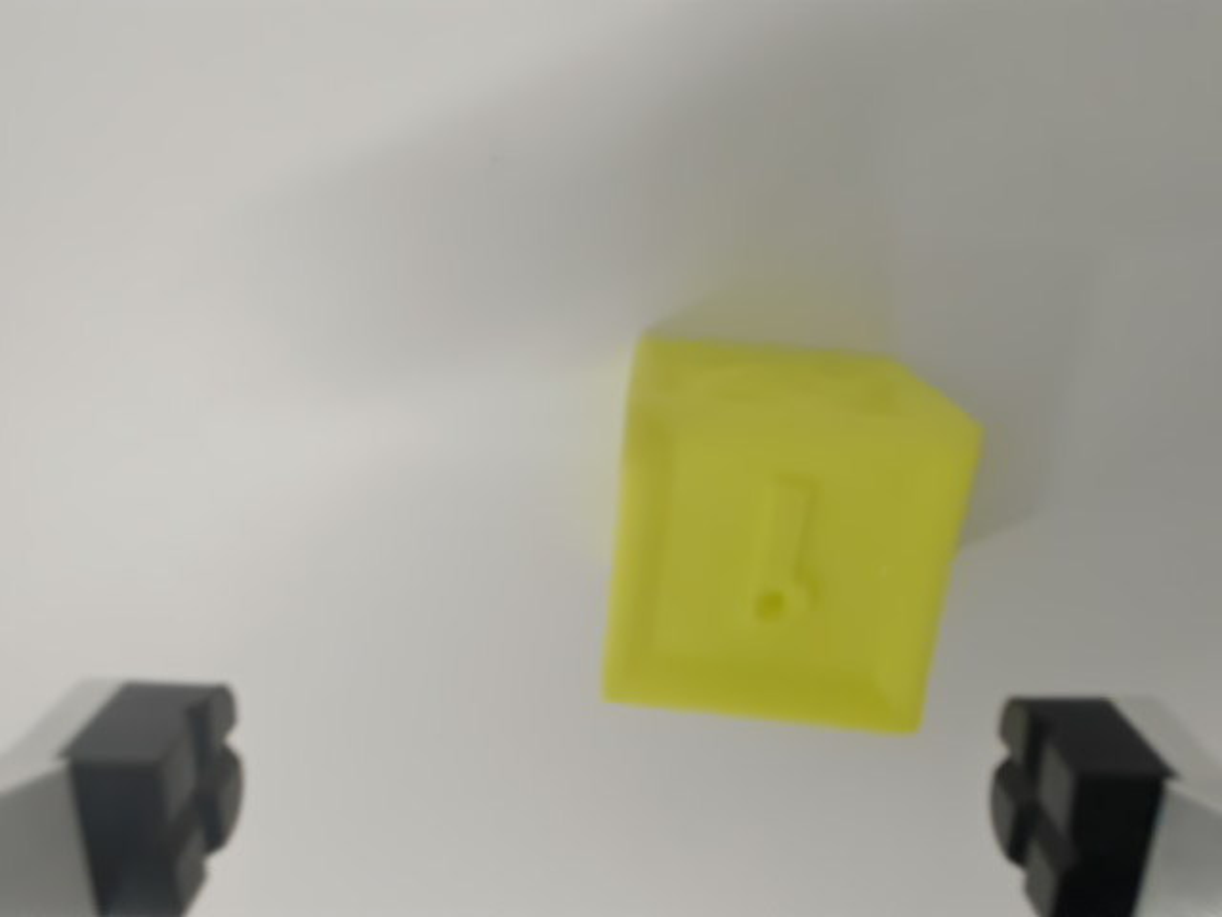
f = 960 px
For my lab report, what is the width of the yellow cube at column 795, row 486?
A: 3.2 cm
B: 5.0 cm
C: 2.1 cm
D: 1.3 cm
B: 5.0 cm

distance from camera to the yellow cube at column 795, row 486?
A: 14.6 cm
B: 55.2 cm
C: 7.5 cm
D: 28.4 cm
A: 14.6 cm

